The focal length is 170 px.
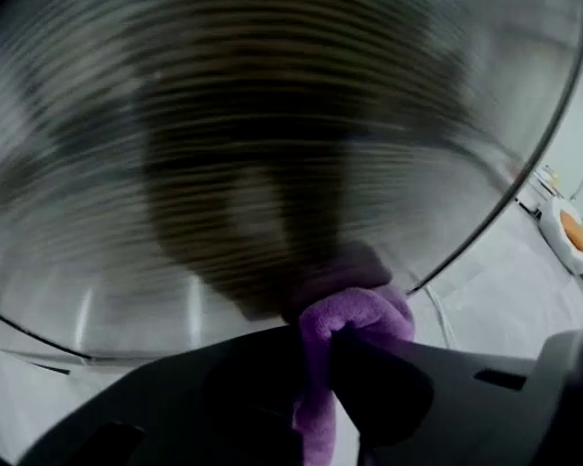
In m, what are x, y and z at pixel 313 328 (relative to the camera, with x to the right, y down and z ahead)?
(0.011, 0.051, 0.083)

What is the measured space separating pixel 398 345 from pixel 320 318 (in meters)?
0.04

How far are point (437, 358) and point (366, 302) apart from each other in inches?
1.91

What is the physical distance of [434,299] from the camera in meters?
0.35

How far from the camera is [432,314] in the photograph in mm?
327

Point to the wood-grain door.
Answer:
(236, 123)

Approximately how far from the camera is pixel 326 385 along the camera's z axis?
80 millimetres

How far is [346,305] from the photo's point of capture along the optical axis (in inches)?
3.47

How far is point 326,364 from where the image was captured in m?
0.08

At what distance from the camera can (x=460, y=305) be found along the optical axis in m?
0.34

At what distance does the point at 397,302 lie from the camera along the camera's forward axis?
0.339ft

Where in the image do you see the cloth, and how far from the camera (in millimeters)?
[354,315], 86 millimeters

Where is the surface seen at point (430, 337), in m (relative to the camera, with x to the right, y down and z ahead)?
(0.322, 0.244, 0.290)

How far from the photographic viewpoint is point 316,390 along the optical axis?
7.9cm
